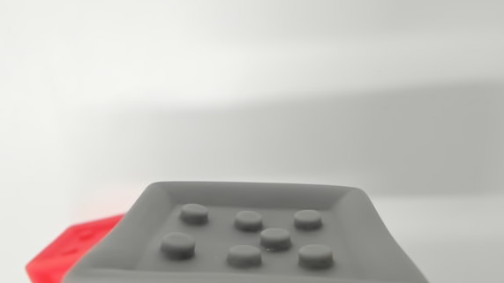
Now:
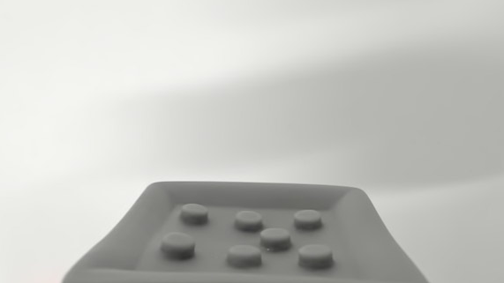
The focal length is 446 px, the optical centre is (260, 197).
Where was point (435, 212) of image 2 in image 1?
[498, 174]
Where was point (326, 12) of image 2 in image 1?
out of view
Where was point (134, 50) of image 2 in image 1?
out of view
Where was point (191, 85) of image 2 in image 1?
[291, 18]
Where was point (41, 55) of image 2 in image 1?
out of view
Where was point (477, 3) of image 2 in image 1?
out of view
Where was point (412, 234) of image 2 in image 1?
[472, 193]
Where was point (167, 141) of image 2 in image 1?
[257, 71]
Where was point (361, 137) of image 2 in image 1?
[442, 92]
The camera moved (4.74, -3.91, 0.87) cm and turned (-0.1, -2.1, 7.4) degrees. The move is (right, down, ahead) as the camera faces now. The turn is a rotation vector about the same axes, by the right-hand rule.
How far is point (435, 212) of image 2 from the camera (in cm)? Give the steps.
Same point in image 1: (498, 174)
Lens distortion: small
With the camera's turn undone = (498, 174) rotated by (0.1, 2.1, -7.4) degrees = (514, 141)
Parallax in x = 514 − 435 = 79 px
Pixels from centre = 514 − 260 = 254 px
Depth = (focal length × move right − pixels from centre × move ahead) / parallax = (446 × 4.74 − 254 × 0.87) / 79 = (2114.04 − 220.98) / 79 = 1893.06 / 79 = 24.0 cm
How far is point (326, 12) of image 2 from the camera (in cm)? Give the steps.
Same point in image 1: out of view, so can't triangulate
Estimated depth ≈ 21.5 cm
